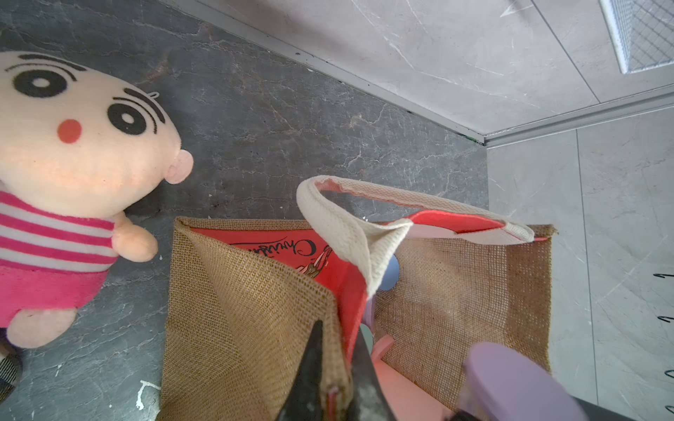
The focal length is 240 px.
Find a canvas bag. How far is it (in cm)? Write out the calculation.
Position in the image: (471, 293)
Edge pixels: (169, 298), (549, 295)
Size in the image = √((549 − 169)² + (298 − 295)²) = 380 px
Real size ≈ 34.7 cm
Depth = focal length × real size ÷ size in the image = 240 × 34.7 ÷ 380 = 21.9 cm
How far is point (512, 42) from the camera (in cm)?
35.1
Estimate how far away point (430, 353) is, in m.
0.258
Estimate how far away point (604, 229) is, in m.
0.538
